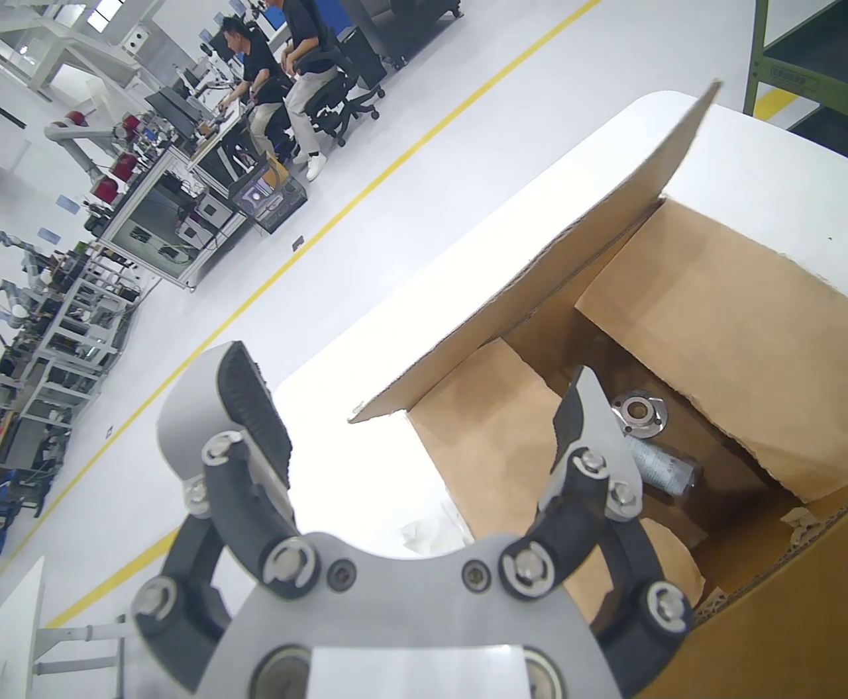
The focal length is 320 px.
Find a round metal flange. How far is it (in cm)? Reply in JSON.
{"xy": [643, 414], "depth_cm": 33.9}
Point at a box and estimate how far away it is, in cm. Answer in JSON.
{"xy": [649, 292], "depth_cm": 26.8}
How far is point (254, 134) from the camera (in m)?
2.637
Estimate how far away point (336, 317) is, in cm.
173.7
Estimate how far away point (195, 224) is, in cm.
278.3
